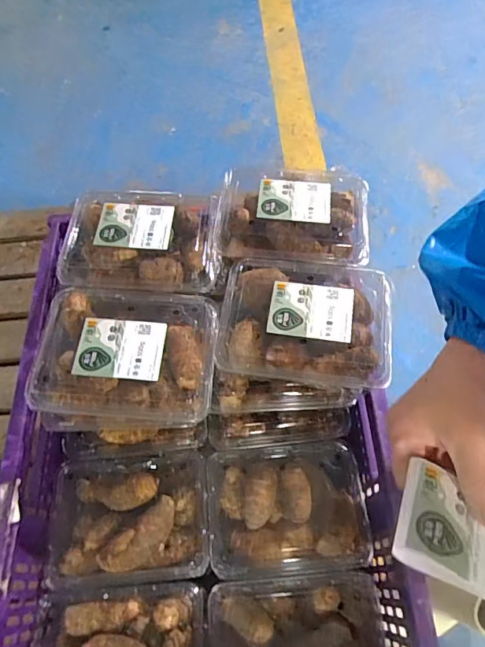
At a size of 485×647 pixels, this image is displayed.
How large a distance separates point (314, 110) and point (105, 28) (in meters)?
0.741

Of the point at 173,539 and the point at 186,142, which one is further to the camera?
the point at 186,142

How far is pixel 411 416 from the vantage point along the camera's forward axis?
1.007 feet

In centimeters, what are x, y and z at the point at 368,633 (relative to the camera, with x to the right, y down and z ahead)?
(12.9, 31.6, 47.6)

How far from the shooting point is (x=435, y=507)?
28.6 cm

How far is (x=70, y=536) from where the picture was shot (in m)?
0.524

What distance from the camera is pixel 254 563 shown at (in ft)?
1.608

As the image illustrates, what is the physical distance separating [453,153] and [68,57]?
124.7 centimetres

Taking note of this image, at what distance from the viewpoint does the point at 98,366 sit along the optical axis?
429mm

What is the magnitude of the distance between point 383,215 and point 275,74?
2.093ft

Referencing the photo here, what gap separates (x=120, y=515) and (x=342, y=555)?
248 mm

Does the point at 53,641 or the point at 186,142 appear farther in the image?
the point at 186,142

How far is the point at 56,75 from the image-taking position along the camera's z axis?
1458 mm

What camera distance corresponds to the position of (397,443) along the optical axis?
31.9 cm

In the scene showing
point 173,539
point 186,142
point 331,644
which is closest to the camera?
point 331,644

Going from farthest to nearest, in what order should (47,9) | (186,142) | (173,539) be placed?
1. (47,9)
2. (186,142)
3. (173,539)

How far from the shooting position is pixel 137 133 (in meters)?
1.394

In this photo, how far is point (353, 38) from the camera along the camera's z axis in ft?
5.307

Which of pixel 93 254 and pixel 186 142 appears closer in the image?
pixel 93 254

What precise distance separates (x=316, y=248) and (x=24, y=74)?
1382mm

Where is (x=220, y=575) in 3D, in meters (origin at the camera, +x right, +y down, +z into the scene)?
(-0.024, 0.264, 0.488)

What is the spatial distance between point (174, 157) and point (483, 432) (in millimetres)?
1264

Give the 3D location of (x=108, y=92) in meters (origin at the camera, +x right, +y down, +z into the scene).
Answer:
(-0.419, -0.721, 1.455)
